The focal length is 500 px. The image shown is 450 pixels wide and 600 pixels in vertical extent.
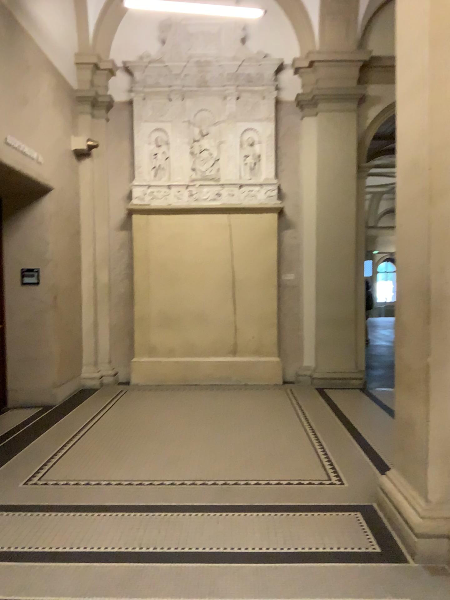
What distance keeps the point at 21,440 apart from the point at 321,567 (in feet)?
10.4

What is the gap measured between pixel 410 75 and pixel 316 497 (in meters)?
2.74

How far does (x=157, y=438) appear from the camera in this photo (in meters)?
4.75

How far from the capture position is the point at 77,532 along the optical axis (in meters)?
3.01

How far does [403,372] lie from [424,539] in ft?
2.95

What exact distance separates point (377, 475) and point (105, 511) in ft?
6.25

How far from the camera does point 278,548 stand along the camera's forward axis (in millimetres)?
2809

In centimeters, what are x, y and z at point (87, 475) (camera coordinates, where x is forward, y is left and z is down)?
(386, 108, 138)

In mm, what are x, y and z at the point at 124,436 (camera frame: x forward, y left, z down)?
(4797, 979, 1325)

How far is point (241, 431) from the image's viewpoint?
4961mm

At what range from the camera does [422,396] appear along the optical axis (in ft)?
9.13

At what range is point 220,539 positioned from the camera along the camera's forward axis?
292cm

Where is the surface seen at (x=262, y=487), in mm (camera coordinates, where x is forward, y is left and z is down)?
(3604, -264, 1368)

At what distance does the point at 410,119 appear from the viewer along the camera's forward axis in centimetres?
278

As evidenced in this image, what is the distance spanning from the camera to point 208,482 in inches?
146

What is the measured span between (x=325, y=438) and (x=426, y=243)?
248cm

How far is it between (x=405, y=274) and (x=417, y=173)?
1.86ft

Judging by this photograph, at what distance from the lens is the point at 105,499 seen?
11.3ft
